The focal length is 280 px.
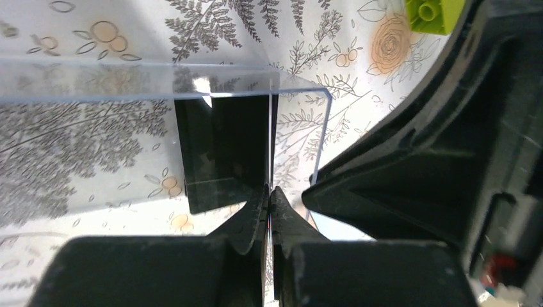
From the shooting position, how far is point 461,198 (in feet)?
0.332

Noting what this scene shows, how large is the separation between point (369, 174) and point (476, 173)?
4.0 cm

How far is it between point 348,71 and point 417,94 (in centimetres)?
10.6

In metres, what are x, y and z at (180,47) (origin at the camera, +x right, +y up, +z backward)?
(-0.051, 0.061, -0.152)

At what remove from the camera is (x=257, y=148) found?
0.194 m

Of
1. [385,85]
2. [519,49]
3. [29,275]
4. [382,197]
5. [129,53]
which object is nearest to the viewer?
[519,49]

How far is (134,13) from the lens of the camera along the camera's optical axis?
0.447 ft

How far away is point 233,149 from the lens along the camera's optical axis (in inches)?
7.40

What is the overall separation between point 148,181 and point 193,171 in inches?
1.14

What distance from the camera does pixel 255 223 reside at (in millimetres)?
90

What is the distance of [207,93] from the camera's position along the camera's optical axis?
111mm

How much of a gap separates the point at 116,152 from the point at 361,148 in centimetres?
13.9

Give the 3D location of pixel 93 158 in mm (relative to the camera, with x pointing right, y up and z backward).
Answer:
(-104, -1, -158)

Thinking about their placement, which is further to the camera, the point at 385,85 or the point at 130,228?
the point at 385,85

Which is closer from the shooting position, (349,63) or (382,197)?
(382,197)

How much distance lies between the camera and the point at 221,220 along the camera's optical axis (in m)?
0.223

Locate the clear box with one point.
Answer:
(128, 146)

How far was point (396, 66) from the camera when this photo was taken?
0.227 metres
